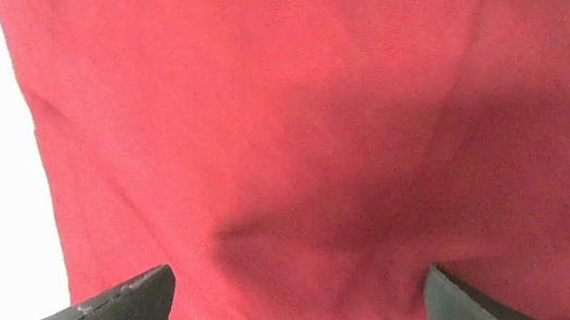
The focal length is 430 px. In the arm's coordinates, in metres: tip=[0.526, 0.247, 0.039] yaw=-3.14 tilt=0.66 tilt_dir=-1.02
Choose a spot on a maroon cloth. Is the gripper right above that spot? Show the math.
Maroon cloth: pixel (300, 133)
Going straight down, the gripper lands at: (308, 265)
Offset right in the image ≈ -0.001 m
Offset up in the image ≈ 0.048 m
Image right, in the arm's axes = (cos(yaw), sin(yaw)) = (cos(-3.14), sin(-3.14)) = (-1.000, -0.002)
Image up, in the arm's axes = (-sin(yaw), cos(yaw)) = (0.002, -1.000)
Move = offset right × image right + offset up × image up = -0.001 × (-1.000, -0.002) + 0.048 × (0.002, -1.000) = (0.001, -0.048) m
New position = tip + move = (0.526, 0.247) + (0.001, -0.048) = (0.527, 0.199) m
Distance to move = √(0.001² + (-0.048)²) = 0.048 m
Lined up (within 0.02 m)? 0.048 ≥ 0.02, so no
